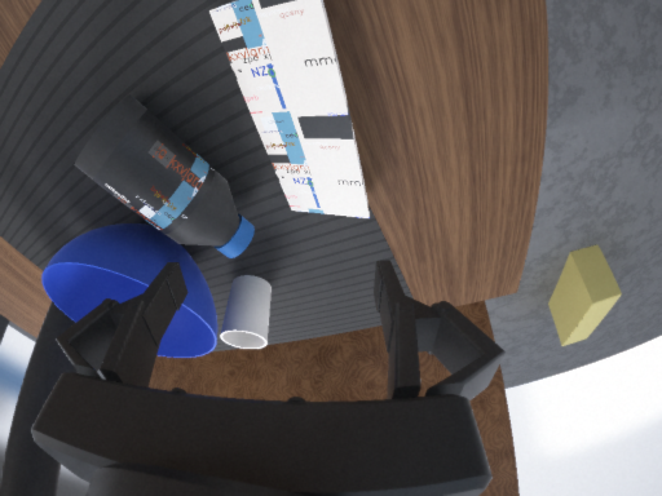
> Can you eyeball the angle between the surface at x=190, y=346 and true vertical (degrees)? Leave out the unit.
9
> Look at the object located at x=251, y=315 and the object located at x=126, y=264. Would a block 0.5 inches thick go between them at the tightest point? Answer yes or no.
No
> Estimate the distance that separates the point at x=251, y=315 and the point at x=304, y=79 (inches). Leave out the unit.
8.3
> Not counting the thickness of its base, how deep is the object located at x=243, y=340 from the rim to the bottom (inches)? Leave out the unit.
2.2
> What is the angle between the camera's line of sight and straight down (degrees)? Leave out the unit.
51
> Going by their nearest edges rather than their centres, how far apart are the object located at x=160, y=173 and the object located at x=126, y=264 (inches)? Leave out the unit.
0.7
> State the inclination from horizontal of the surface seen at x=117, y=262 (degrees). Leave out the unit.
84
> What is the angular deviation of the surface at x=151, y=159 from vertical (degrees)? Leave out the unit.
33
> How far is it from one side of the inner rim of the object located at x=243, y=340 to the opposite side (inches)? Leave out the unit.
1.6
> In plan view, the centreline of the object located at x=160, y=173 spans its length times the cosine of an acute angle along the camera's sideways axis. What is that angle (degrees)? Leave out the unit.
56
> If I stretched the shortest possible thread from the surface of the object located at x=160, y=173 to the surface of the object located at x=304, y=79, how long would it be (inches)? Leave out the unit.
1.2
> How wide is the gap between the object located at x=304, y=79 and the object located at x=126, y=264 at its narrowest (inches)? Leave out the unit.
3.5
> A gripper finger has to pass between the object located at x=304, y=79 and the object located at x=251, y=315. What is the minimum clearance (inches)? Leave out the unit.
4.0
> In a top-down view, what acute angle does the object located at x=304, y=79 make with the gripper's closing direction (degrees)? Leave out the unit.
78
